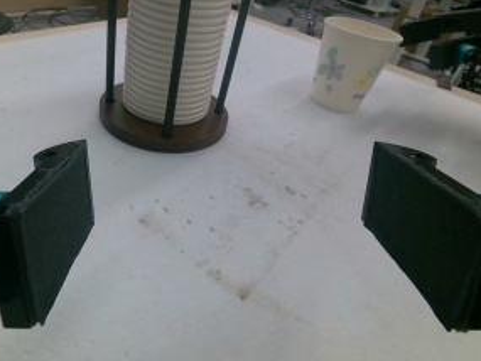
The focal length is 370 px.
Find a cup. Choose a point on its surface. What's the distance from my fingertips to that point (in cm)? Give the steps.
Where the fingertips would meet: at (227, 182), depth ≈ 11.4 cm
Cup: at (353, 63), depth ≈ 34.9 cm
Ahead = object depth - fingertip depth = 34.9 - 11.4 = 23.5 cm
Right of the fingertips ≈ 14.1 cm
Down from the fingertips ≈ -9.9 cm
Straight-line distance = √(ahead² + right² + down²) = √(23.5² + 14.1² + (-9.9)²) = 29.1 cm
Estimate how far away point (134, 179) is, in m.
0.244
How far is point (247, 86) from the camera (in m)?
0.402
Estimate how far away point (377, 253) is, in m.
0.222
